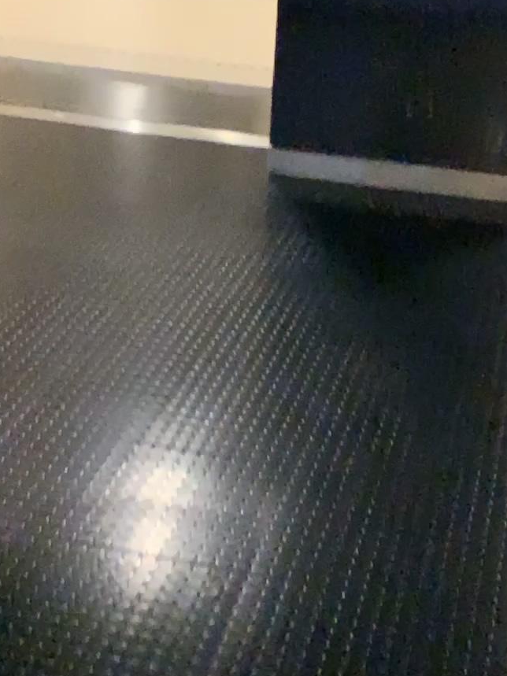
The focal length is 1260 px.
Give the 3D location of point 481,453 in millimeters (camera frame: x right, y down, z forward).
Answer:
(507, 256, 2776)

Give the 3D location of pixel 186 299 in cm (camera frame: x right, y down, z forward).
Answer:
(-18, -10, 342)

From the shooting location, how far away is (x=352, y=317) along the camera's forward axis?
3.37 m

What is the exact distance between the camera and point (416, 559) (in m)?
2.42

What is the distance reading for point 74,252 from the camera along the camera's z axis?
3.68m

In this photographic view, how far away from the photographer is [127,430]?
2802mm

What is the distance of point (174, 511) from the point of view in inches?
99.7

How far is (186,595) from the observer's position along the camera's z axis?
231 cm

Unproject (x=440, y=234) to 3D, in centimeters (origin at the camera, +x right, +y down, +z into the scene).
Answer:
(59, -33, 395)

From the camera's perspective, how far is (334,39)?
164 inches

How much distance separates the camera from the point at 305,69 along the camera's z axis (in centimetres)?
426

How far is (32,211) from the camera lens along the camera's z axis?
3.97 metres
